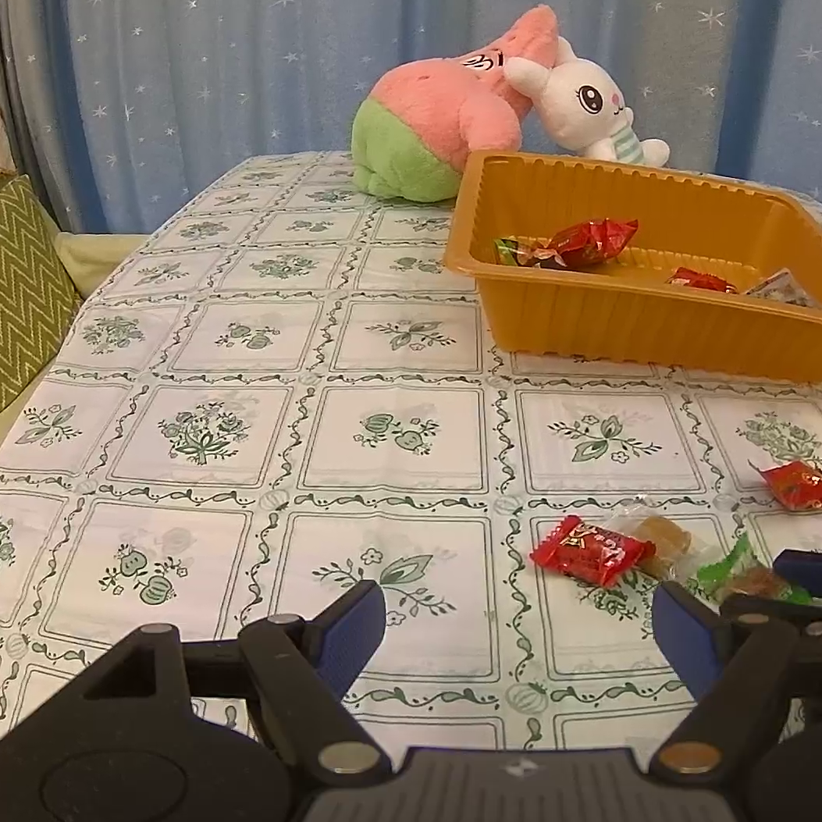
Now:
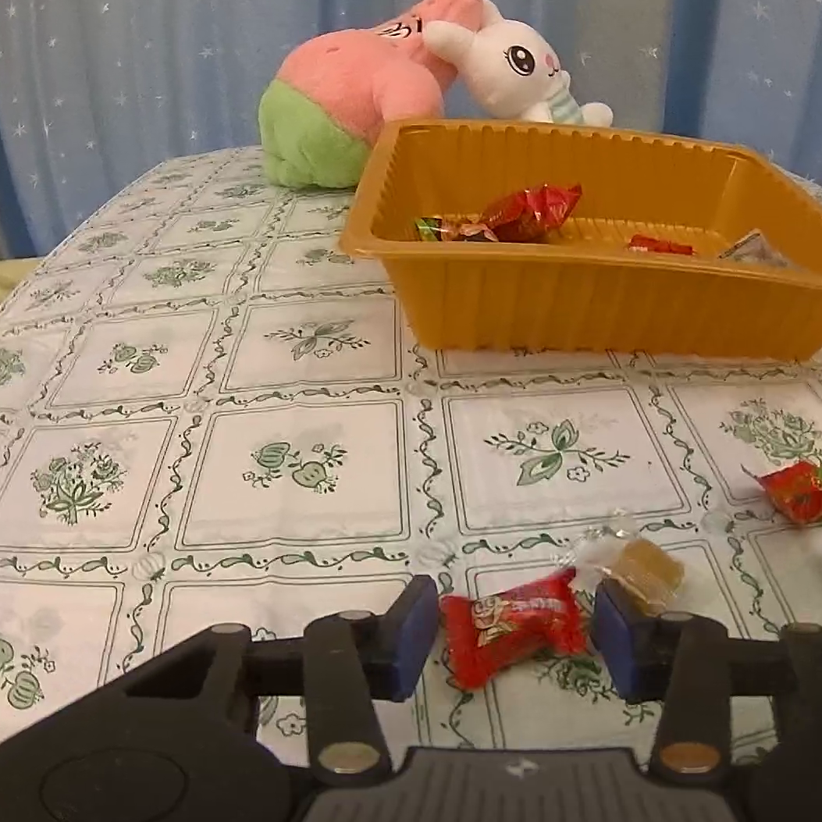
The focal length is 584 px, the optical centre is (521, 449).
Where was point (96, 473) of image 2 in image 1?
[222, 426]
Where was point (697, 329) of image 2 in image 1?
[724, 351]
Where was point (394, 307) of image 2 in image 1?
[476, 315]
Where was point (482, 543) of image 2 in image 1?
[543, 501]
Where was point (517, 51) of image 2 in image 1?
[588, 91]
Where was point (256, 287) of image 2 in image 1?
[356, 286]
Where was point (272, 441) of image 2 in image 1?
[377, 412]
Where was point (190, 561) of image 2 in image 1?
[310, 498]
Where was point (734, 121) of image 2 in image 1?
[782, 159]
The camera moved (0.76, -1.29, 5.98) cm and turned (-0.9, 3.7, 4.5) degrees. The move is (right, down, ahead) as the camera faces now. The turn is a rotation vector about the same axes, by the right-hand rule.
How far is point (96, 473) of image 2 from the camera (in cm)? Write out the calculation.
Same point in image 1: (222, 426)
Lens distortion: too large to triangulate
Estimated depth ≈ 19.0 cm
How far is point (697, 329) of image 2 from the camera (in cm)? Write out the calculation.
Same point in image 1: (724, 351)
Lens distortion: too large to triangulate
Estimated depth ≈ 25.9 cm
